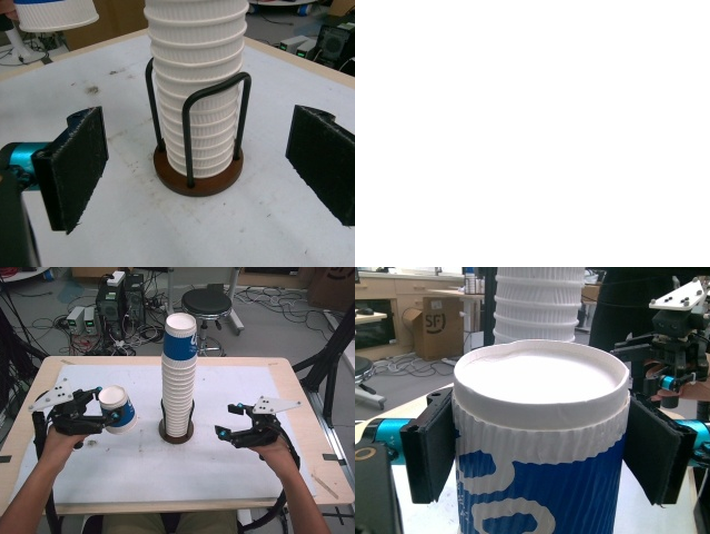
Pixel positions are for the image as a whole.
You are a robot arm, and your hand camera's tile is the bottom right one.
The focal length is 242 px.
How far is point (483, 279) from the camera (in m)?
2.166
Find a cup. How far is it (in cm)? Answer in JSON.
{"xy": [539, 451], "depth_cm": 6.8}
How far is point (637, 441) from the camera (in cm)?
8.6
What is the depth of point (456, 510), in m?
0.306
